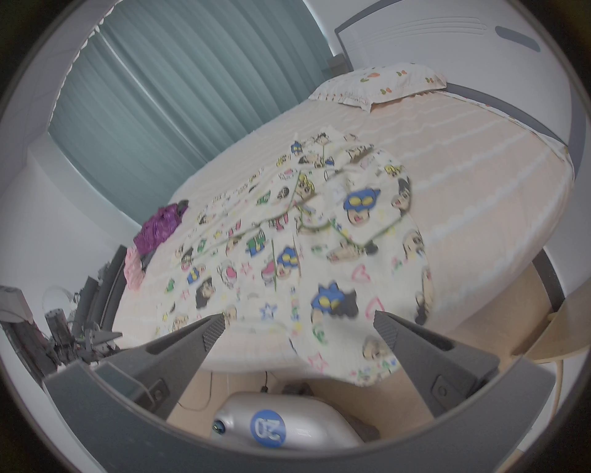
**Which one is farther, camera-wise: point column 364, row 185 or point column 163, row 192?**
point column 163, row 192

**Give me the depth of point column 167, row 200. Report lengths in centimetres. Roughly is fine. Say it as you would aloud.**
one hundred seventy centimetres

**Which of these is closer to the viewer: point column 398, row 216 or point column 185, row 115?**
point column 398, row 216

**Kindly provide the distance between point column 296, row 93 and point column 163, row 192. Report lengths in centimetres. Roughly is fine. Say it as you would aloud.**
one hundred ninety centimetres

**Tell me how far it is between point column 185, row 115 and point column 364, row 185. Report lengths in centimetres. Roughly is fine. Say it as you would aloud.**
one hundred eighty-one centimetres

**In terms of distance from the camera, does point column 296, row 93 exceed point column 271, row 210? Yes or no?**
yes

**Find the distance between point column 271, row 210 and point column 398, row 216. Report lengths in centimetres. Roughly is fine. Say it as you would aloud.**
twenty-two centimetres

